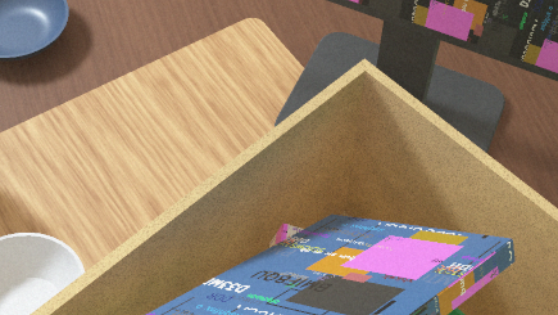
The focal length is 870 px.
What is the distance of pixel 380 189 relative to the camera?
0.789 metres

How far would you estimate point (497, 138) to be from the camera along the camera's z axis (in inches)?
36.60

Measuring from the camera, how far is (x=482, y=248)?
22.89 inches

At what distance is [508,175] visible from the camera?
63.8cm

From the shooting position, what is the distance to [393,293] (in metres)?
0.540

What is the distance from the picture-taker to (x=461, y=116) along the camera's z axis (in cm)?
93.2

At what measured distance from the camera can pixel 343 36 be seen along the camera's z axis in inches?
39.09

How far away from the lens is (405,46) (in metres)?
0.857
